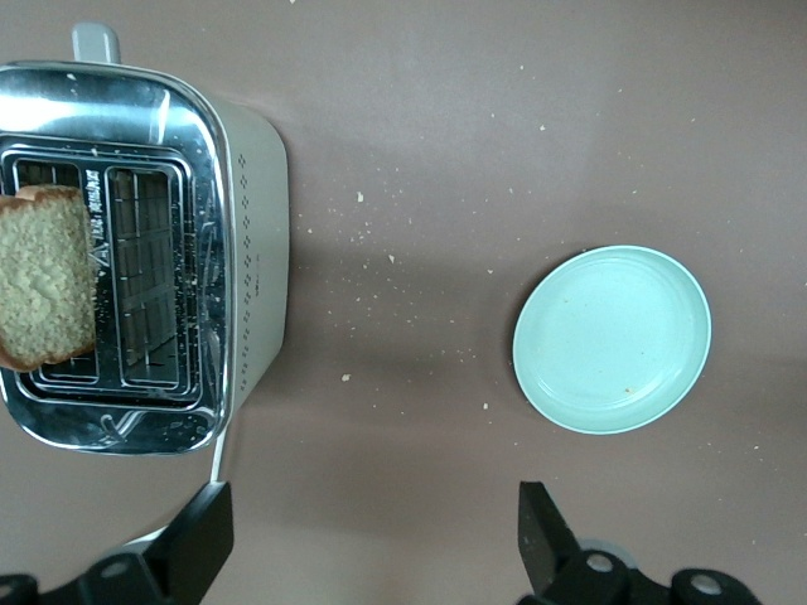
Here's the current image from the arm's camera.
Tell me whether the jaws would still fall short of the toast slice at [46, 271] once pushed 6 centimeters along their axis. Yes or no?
yes
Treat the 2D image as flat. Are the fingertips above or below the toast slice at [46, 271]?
below
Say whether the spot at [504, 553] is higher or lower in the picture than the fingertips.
lower
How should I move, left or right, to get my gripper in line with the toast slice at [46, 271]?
left
